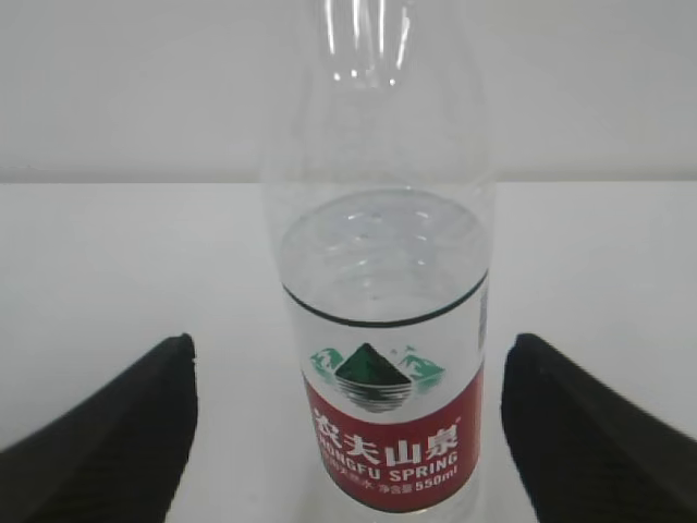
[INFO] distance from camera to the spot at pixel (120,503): 0.08m
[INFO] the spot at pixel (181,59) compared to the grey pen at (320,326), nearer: Grey pen not visible
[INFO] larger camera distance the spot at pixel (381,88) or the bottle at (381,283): The spot at pixel (381,88)
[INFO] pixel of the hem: No hem visible
